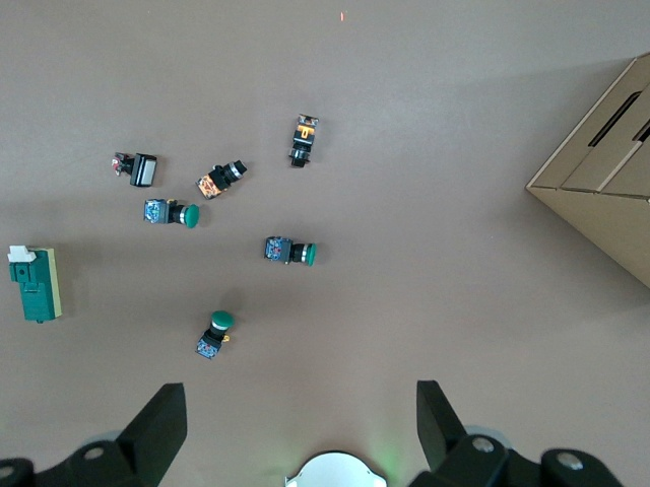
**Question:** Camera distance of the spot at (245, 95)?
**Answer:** approximately 60.6 cm

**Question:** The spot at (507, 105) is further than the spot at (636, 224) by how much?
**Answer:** approximately 15.6 cm

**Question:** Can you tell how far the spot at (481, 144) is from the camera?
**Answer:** approximately 61.4 cm

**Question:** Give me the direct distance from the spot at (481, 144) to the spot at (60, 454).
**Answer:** approximately 93.9 cm

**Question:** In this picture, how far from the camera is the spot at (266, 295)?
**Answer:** approximately 66.8 cm

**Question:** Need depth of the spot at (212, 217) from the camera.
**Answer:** approximately 64.4 cm

